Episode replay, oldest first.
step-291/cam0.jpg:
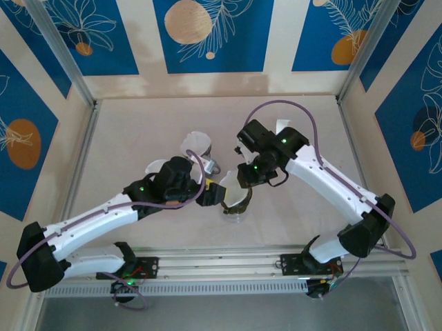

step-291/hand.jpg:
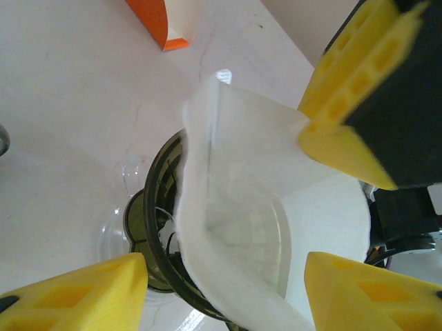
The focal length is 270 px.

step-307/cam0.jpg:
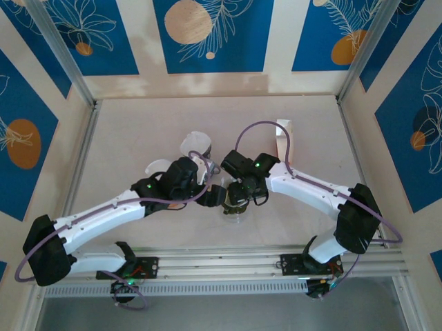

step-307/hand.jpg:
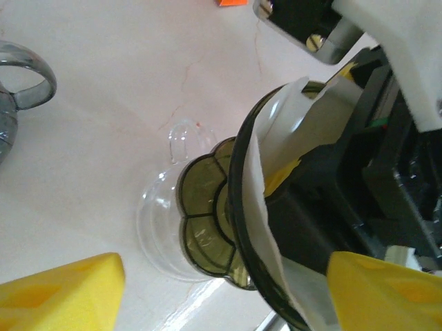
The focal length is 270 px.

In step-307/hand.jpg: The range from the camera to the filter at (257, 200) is 9.0 centimetres.
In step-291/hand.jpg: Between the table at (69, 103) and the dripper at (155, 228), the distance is 24.1 centimetres.
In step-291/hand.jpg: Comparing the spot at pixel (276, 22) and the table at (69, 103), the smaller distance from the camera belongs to the table at (69, 103).
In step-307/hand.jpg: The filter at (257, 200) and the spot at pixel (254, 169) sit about 1.0 centimetres from each other.
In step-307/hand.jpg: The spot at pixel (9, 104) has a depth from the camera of 19.0 centimetres.
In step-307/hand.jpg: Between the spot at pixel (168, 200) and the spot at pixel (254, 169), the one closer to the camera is the spot at pixel (254, 169).
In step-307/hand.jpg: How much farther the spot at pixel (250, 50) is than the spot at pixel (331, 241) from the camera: 24.9 centimetres.
